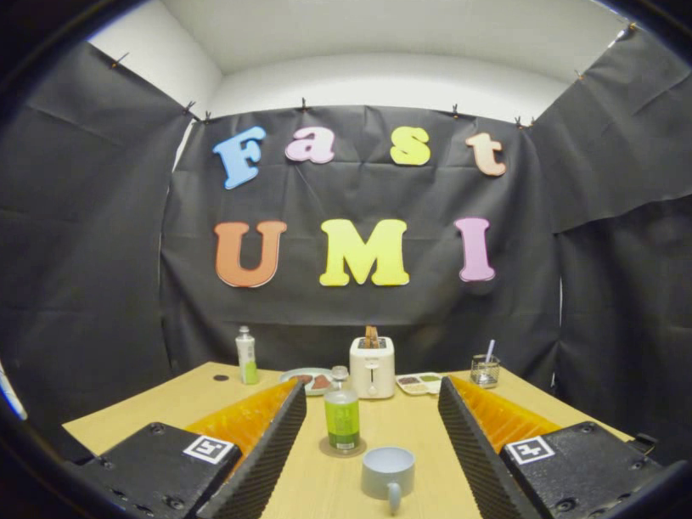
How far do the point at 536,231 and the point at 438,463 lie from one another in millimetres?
1142

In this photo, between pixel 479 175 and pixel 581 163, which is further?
pixel 479 175

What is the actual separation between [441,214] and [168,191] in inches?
49.34

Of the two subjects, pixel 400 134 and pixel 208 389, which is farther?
pixel 400 134

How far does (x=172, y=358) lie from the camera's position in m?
0.946

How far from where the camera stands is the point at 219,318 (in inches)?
39.15

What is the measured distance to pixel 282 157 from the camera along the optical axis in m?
1.157

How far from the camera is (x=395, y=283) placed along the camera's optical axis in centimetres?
102.7

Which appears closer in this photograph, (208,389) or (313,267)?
(208,389)

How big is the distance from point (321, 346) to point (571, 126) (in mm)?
1560

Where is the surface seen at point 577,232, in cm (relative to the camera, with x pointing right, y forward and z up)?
(96.2, 83.6, 15.0)

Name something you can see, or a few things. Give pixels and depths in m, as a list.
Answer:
- grey ceramic mug (388, 474): 0.246 m

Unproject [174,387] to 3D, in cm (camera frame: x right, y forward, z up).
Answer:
(-52.5, 59.7, -41.6)

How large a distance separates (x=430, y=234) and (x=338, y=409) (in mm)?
856

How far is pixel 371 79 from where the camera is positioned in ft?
4.183

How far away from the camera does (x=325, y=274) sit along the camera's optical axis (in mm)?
1044

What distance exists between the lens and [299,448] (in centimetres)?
40.1

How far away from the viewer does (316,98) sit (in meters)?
1.247
